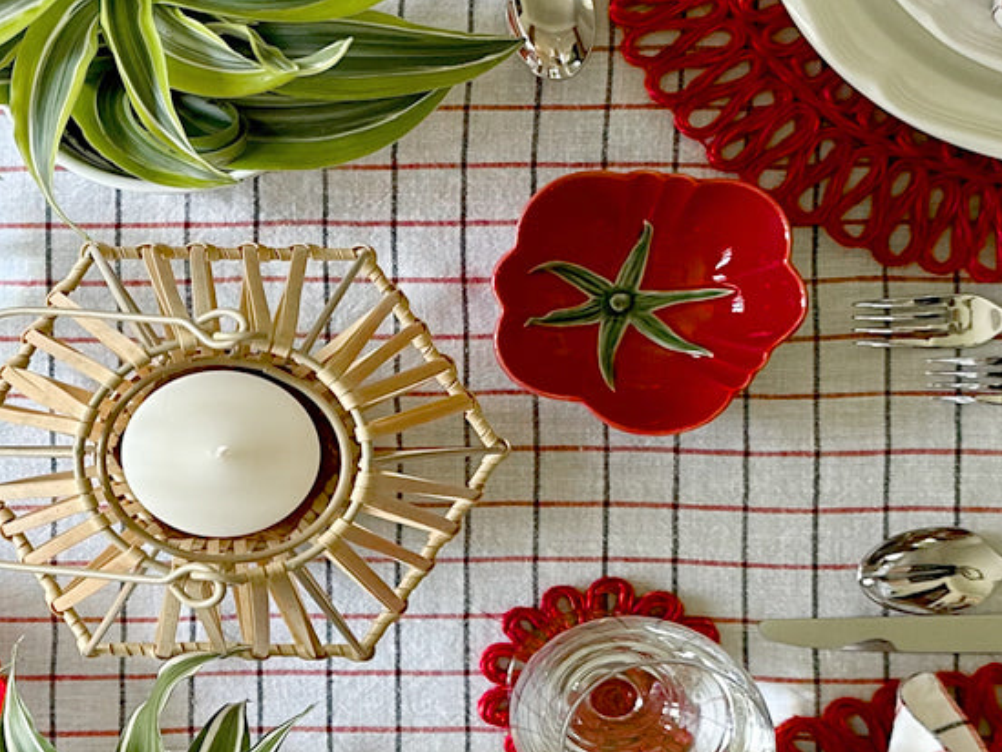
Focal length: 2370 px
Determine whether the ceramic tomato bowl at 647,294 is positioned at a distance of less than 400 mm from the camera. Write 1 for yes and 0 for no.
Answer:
0
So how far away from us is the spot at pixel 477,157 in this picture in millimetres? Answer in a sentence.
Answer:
Looking through the camera, the spot at pixel 477,157 is about 988 mm away.
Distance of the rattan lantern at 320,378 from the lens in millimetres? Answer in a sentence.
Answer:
The image puts the rattan lantern at 320,378 at a depth of 892 mm.
